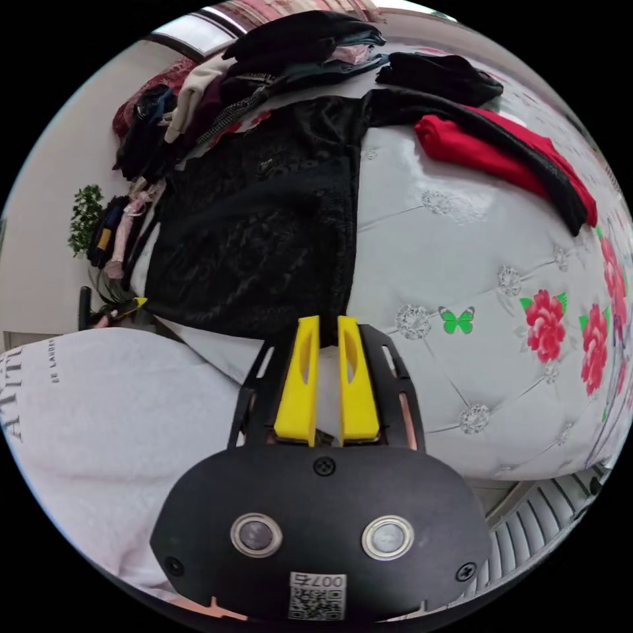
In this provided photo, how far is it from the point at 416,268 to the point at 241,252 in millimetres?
221

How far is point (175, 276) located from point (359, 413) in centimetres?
39.4

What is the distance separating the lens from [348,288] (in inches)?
7.14

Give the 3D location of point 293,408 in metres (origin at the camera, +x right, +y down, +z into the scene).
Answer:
(-0.008, 0.033, 0.066)

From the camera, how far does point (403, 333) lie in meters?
0.162

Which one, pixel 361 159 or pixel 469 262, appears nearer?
pixel 469 262

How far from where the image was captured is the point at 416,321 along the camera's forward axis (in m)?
0.159

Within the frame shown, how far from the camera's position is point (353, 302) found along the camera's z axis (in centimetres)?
18.2

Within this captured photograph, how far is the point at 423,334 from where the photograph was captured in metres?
0.156

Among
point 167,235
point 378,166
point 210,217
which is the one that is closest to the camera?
point 378,166

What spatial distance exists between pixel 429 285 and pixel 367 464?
0.167m

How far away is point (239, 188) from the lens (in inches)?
10.28

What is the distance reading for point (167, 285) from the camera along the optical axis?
305 mm

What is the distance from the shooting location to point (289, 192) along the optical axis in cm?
21.3

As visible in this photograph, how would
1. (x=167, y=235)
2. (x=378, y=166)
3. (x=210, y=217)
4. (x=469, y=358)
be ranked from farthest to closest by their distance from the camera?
(x=167, y=235) → (x=210, y=217) → (x=378, y=166) → (x=469, y=358)

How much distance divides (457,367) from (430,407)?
4.6 cm

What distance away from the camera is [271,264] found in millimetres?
217

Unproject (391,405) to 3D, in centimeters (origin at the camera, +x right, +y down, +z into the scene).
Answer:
(3.0, 3.2, 6.4)

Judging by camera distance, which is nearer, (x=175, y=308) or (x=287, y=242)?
(x=287, y=242)

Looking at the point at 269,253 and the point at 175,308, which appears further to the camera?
the point at 175,308

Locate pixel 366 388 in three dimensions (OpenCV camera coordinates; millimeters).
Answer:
(22, 27, 72)

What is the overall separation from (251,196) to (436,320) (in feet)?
0.988

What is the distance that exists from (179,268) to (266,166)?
0.247m
